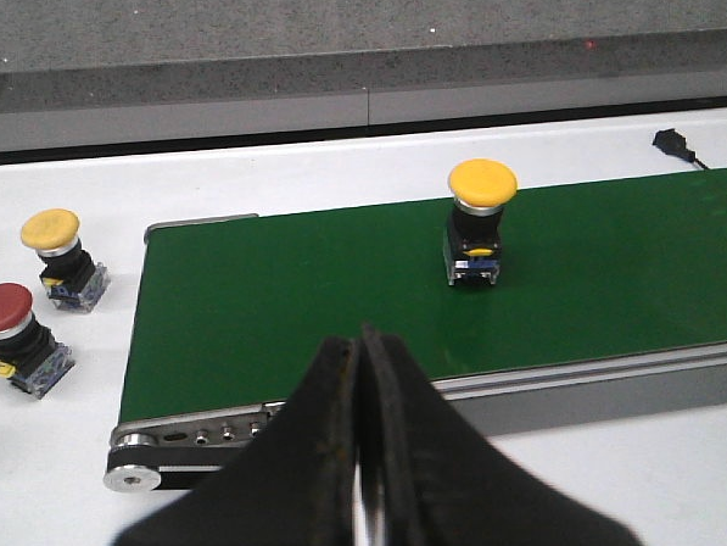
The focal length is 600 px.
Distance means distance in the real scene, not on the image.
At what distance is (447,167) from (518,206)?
156 mm

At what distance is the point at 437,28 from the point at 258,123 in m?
0.197

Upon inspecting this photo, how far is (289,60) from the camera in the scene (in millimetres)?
535

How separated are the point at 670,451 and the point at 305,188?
353 millimetres

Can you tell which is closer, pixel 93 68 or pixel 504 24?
pixel 93 68

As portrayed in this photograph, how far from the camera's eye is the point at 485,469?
72 millimetres

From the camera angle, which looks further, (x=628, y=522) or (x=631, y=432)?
(x=631, y=432)

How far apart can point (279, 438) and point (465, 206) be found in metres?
0.269

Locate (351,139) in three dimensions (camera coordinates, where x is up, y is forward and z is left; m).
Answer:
(0.137, 0.605, 0.012)

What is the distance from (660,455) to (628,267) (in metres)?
0.115

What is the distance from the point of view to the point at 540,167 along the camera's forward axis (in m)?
0.571

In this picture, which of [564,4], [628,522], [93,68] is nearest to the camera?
[628,522]

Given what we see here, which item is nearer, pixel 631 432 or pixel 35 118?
pixel 631 432

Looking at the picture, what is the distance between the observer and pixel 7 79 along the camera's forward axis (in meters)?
0.520

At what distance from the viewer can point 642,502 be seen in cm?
35.6

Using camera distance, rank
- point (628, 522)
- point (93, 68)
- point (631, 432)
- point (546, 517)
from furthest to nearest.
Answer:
point (93, 68) > point (631, 432) > point (628, 522) > point (546, 517)

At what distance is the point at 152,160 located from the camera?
58.4 centimetres

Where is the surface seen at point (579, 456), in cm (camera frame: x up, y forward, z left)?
(-11.1, 37.6, -13.1)

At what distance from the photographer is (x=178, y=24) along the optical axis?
57.2cm

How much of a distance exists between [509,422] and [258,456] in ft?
1.079

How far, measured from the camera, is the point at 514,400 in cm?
35.9

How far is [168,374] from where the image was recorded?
0.337 meters

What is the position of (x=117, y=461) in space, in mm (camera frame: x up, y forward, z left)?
(-92, 301, 121)
